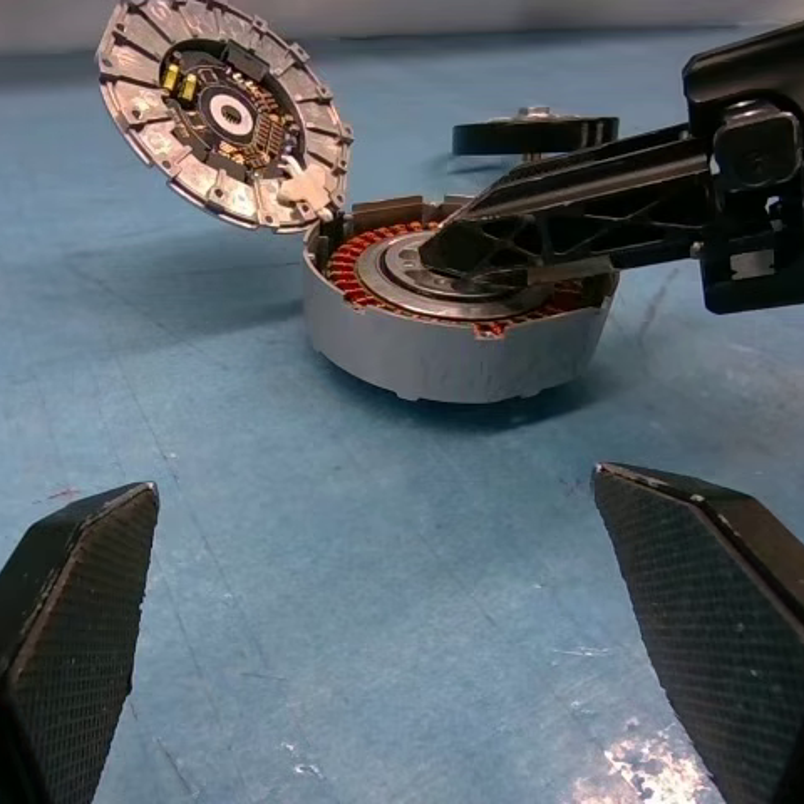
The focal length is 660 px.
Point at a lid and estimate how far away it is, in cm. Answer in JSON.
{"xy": [218, 101], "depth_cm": 21.4}
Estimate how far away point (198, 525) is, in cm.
15.8
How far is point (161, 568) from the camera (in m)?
0.149
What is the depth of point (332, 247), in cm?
22.3
